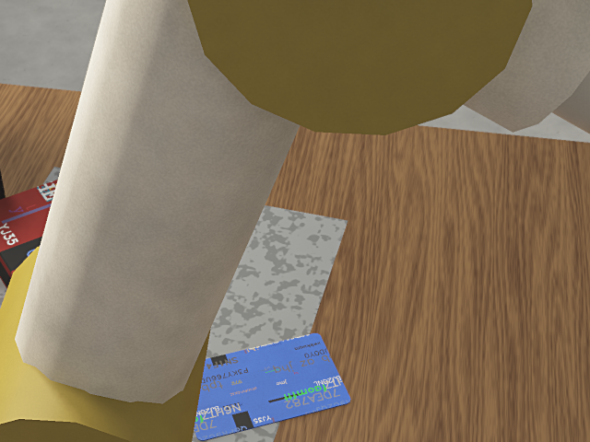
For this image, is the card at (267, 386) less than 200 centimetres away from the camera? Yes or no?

Yes.

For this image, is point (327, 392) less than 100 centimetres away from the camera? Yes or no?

Yes.

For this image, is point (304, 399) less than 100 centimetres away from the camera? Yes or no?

Yes.

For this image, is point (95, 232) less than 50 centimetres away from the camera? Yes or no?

Yes.

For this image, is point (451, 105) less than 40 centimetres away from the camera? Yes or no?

Yes.

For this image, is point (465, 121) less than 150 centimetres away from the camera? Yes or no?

No.

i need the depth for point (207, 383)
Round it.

About 63 centimetres.

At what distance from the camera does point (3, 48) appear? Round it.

About 256 centimetres.

